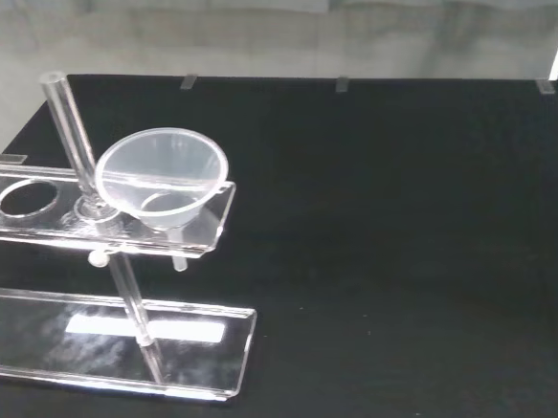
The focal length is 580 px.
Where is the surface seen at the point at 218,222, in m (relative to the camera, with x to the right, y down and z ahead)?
(-0.043, 0.010, 0.416)

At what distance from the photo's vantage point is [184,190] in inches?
16.89

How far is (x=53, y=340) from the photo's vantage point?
0.57 meters

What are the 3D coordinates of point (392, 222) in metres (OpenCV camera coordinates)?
(0.130, 0.015, 0.669)

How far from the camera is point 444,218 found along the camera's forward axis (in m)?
0.67

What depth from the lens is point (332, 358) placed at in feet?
1.76

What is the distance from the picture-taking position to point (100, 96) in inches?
36.64

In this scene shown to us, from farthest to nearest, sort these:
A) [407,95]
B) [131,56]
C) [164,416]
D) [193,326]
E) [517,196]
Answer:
[131,56]
[407,95]
[517,196]
[193,326]
[164,416]

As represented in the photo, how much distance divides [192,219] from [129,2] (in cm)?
77.8

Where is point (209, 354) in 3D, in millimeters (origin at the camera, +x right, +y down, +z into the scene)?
(-65, 136, 544)

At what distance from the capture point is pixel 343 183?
728 mm

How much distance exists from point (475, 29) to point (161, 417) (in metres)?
0.83

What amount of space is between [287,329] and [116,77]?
59.8 cm

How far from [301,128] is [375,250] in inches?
10.17

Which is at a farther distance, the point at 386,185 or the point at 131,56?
the point at 131,56

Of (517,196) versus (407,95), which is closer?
(517,196)

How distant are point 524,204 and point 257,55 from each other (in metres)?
0.60

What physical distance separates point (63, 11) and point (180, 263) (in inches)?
31.69

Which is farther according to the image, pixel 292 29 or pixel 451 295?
pixel 292 29

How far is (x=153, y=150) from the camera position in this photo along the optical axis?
1.417 ft

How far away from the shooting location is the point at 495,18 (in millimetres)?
994

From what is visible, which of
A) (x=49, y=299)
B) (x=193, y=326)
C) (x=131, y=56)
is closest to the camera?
(x=193, y=326)

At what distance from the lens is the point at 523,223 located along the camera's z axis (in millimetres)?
656
